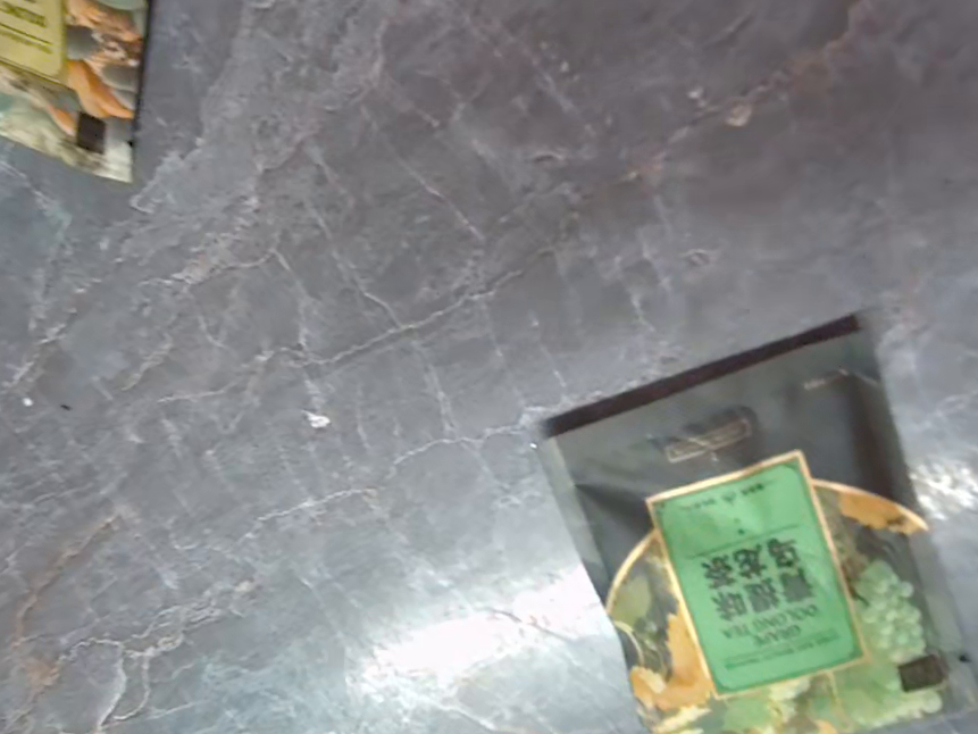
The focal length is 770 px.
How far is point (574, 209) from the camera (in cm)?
18.2
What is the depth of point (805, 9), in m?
0.162
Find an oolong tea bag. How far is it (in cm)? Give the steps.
Position in the image: (727, 478)
Endpoints: (607, 611), (913, 508)
Size in pixels = sqrt((913 - 607)^2 + (611 - 508)^2) = 323 px
Physical size: about 7.7 cm
Depth = focal length * physical size / size in pixels = 770 * 7.7 / 323 = 18.4 cm
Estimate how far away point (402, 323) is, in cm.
19.8
